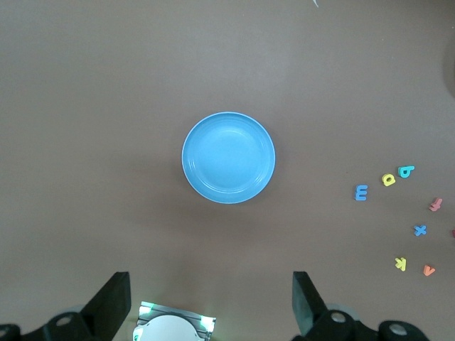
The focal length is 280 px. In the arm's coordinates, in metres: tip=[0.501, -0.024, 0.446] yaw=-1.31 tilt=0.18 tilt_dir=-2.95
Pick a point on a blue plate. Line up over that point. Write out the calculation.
Blue plate: pixel (228, 153)
Spot straight below the gripper: (227, 148)
Offset right in the picture: about 0.003 m
Offset up in the picture: about -0.011 m
Picture right, in the arm's axes = (cos(yaw), sin(yaw)) = (cos(-1.31), sin(-1.31)) = (0.258, -0.966)
Picture up, in the arm's axes = (-sin(yaw), cos(yaw)) = (0.966, 0.258)
Move = offset right * picture right + offset up * picture up = 0.003 * (0.258, -0.966) + (-0.011) * (0.966, 0.258) = (-0.010, -0.006) m
Target = tip + move = (0.501, -0.024) + (-0.010, -0.006) = (0.491, -0.030) m
Distance to move = sqrt((-0.010)^2 + (-0.006)^2) = 0.012 m
Already lined up (within 0.02 m)? 0.012 < 0.02, so yes
